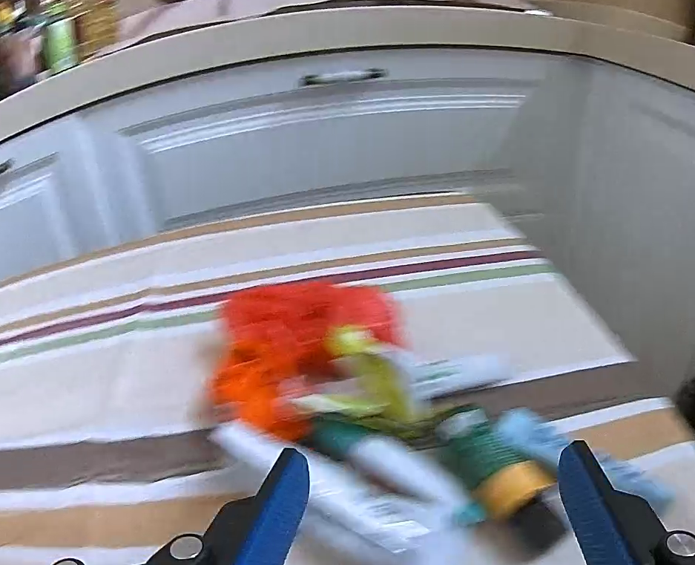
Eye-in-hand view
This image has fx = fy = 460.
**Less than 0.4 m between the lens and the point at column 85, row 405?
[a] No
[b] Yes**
[b] Yes

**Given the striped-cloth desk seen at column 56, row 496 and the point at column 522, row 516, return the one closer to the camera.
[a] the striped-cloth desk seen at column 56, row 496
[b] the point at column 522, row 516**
[b] the point at column 522, row 516

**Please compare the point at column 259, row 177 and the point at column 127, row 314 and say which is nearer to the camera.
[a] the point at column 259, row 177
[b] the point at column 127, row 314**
[b] the point at column 127, row 314

